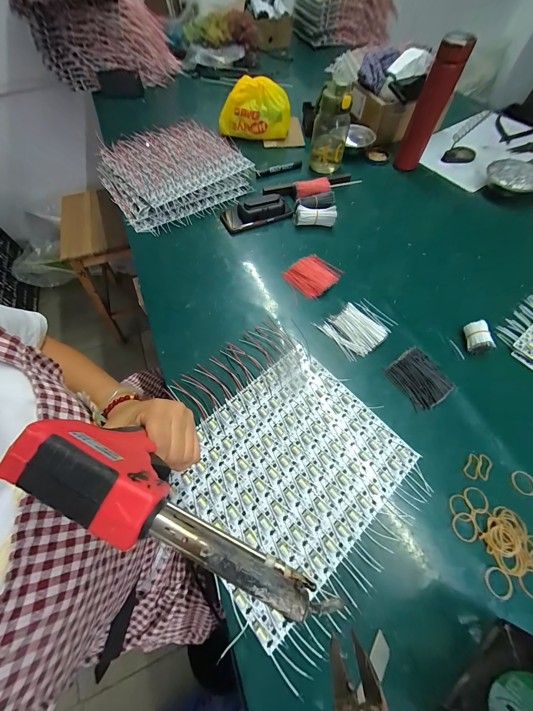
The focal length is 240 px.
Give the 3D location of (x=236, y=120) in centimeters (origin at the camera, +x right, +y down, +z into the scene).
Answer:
(-8.6, -66.6, 69.0)

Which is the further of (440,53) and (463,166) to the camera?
(463,166)

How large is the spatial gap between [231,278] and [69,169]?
1.142 m

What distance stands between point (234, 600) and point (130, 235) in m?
0.655

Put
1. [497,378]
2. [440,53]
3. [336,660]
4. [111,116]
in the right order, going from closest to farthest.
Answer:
[336,660]
[497,378]
[440,53]
[111,116]

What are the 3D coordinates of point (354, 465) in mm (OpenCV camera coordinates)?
(123, 154, 341)

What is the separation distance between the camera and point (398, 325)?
0.447 m

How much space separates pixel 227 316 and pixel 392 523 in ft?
1.312

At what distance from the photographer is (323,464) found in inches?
13.41

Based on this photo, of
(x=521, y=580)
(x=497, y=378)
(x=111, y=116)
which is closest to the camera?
(x=521, y=580)

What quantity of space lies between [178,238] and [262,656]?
668 millimetres

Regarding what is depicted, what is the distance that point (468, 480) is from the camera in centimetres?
33.4

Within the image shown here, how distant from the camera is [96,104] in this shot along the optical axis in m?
0.837

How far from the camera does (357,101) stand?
66.5 cm

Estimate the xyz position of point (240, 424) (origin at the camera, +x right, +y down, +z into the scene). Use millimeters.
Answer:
(-39, 103, 364)

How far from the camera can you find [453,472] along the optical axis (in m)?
0.341

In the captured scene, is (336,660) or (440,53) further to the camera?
(440,53)

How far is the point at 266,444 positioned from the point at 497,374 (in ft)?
1.324

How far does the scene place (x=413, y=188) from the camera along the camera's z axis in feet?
2.101

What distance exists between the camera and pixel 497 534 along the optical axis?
1.000 ft

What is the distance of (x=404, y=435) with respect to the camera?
14.41 inches

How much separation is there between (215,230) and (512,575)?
0.736 metres

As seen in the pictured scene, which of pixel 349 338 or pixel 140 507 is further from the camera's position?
pixel 349 338
